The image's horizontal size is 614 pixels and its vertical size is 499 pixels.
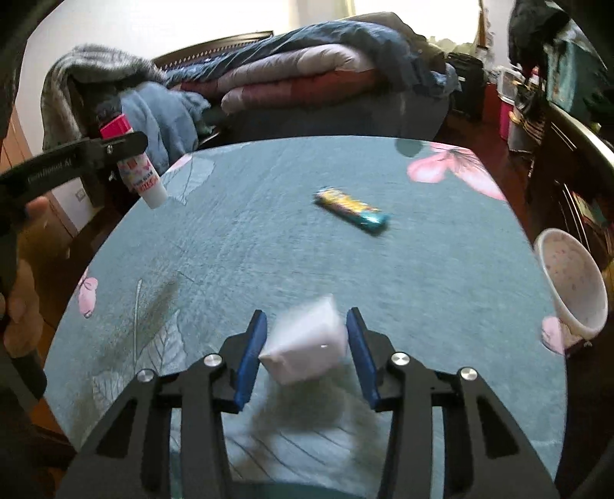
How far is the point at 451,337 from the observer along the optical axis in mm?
129

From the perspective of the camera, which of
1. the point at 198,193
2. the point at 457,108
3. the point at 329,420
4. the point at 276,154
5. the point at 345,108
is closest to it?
the point at 329,420

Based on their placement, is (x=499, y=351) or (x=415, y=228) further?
(x=415, y=228)

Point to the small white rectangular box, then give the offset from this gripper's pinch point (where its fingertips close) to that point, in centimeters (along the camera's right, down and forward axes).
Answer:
(305,342), offset (-0.2, 0.0, -3.4)

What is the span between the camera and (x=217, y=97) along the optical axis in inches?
28.26

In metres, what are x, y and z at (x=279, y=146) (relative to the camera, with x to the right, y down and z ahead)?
(-0.047, -0.177, 0.357)

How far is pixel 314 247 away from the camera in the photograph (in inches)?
7.89

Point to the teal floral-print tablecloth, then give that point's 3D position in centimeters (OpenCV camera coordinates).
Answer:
(269,238), at (-3.6, -1.5, 21.6)

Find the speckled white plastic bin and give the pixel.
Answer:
(576, 284)

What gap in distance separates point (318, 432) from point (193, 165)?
439mm

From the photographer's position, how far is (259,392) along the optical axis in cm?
12.8

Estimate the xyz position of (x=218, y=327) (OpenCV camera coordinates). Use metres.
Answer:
(-0.067, 0.054, 0.162)

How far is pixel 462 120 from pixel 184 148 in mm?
2480

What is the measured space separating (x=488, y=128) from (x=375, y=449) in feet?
8.93

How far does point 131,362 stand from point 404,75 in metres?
0.68

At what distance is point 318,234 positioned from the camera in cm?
21.0

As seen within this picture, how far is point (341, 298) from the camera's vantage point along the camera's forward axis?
0.541 feet

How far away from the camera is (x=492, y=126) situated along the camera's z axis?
5.404ft

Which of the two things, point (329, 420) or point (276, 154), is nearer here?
point (329, 420)

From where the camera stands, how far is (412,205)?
219 millimetres
